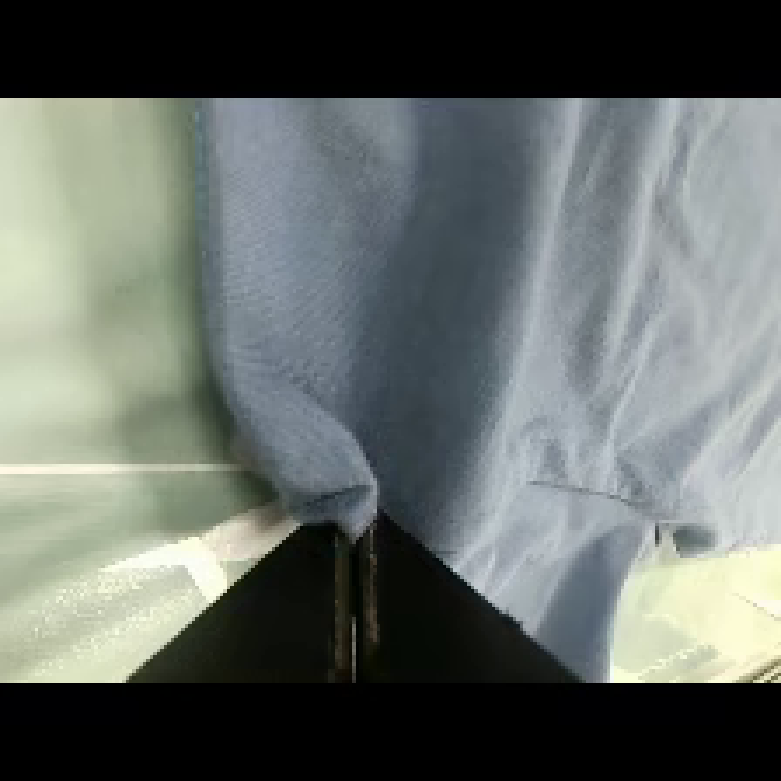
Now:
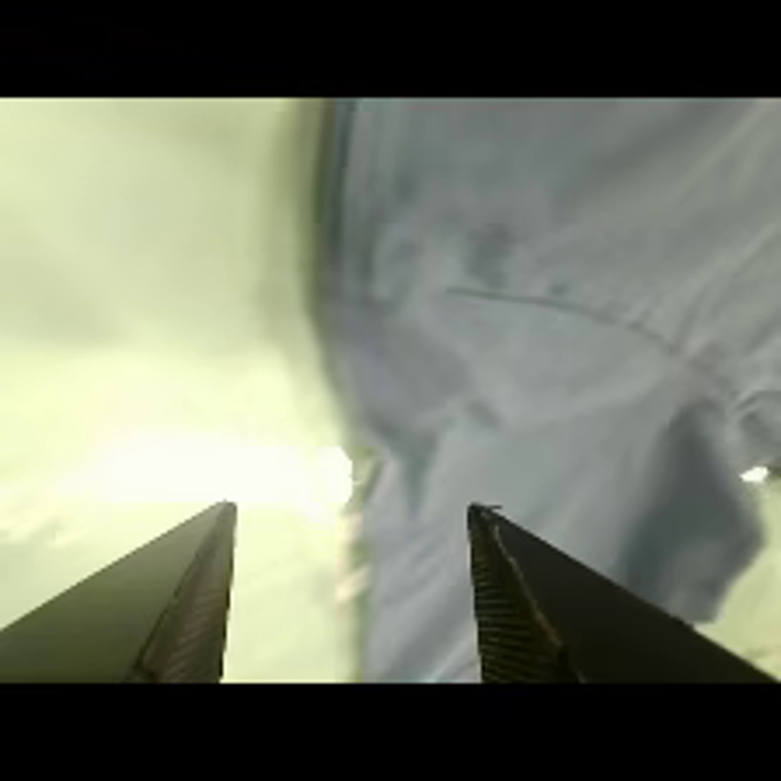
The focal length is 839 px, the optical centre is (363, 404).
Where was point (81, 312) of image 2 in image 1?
out of view
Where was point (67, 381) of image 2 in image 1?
out of view
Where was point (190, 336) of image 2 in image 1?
out of view
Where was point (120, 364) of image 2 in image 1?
out of view
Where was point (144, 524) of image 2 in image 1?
out of view
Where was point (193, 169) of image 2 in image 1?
out of view
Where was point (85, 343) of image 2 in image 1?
out of view
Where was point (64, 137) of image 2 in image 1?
out of view
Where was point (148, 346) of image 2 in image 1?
out of view
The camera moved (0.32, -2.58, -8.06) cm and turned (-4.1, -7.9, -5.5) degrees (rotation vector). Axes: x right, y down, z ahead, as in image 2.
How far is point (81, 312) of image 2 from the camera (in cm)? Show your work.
Match in image 1: out of view, so can't triangulate
Depth by eye ≈ 17.9 cm
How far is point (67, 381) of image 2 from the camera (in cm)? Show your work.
Match in image 1: out of view, so can't triangulate
Depth by eye ≈ 18.6 cm
